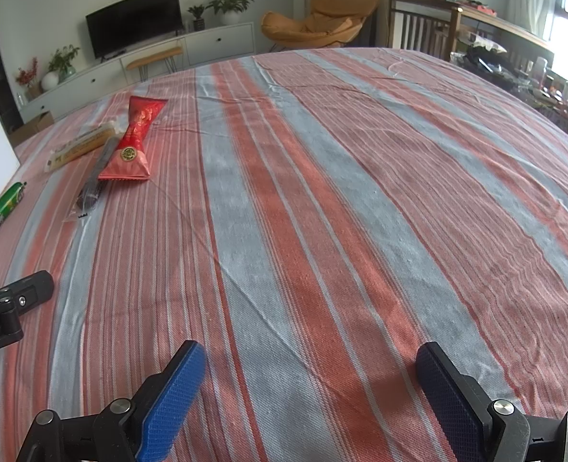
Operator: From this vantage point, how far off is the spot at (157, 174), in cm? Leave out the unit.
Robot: 22
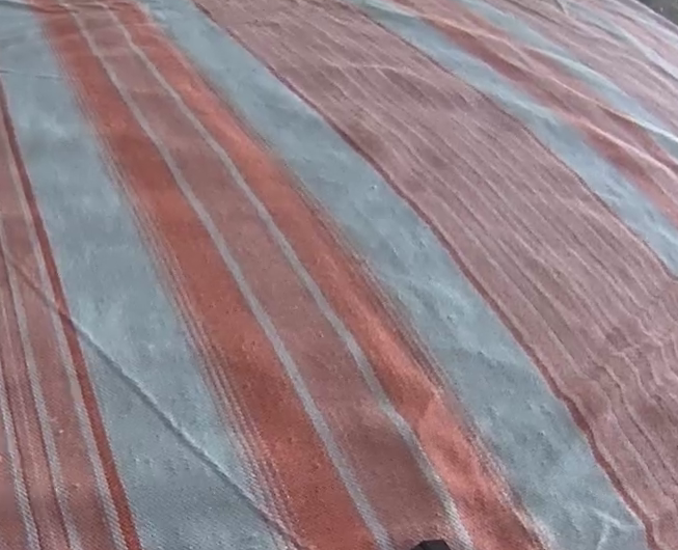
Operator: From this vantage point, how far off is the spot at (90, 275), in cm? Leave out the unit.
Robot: 16
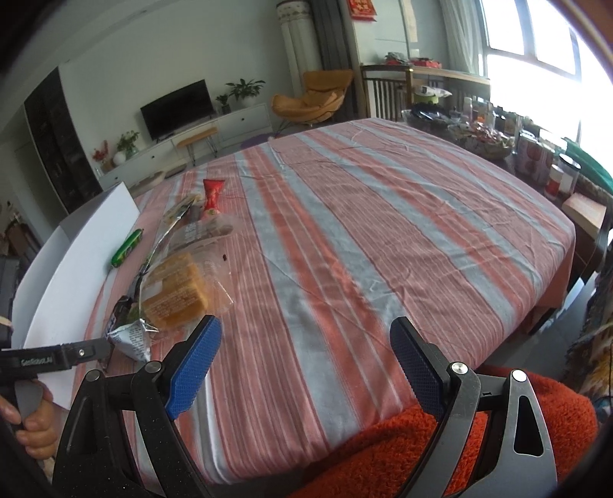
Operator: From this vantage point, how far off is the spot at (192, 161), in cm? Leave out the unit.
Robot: 249
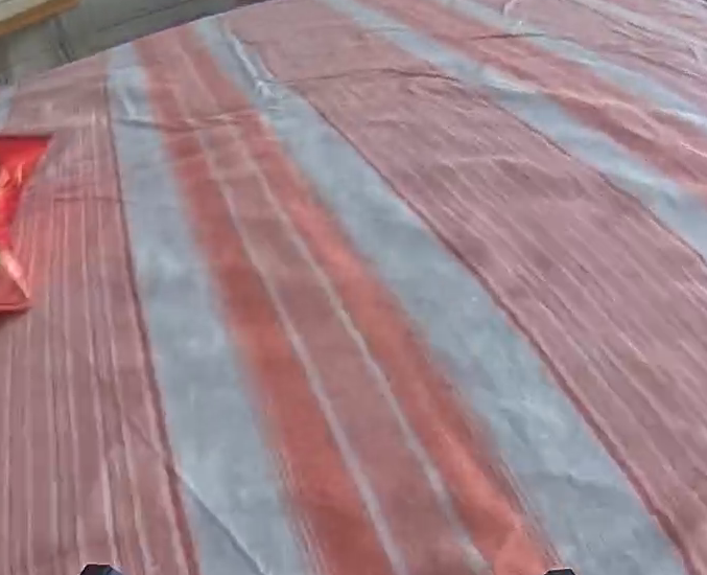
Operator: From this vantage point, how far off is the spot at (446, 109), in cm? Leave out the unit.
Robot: 33
